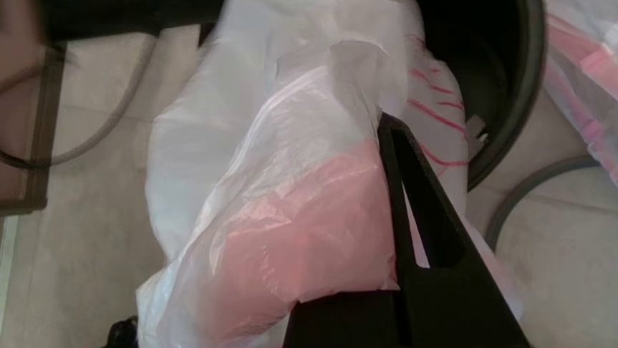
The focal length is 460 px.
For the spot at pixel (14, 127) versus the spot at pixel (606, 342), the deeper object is the spot at pixel (14, 127).
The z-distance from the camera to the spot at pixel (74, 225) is 0.84 m.
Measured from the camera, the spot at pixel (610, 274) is 0.47 m away.
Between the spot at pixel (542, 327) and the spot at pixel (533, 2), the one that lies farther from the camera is the spot at pixel (542, 327).
